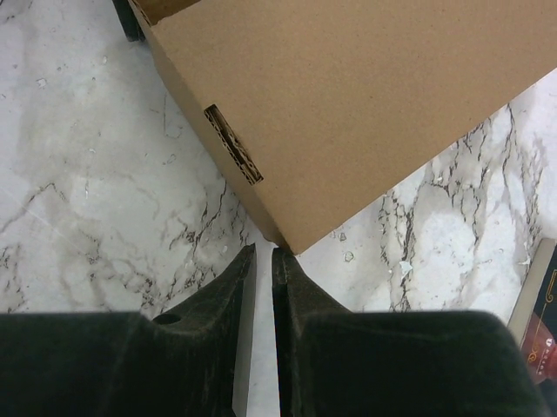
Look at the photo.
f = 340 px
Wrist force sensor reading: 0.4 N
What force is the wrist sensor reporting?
The wrist force sensor is reporting 0.4 N.
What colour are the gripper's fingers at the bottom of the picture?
The gripper's fingers are black.
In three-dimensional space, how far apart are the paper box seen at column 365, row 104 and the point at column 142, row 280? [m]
Roughly 0.130 m.
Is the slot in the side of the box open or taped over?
Open
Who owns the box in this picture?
Can't tell from the photo
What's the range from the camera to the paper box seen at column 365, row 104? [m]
Roughly 0.127 m.
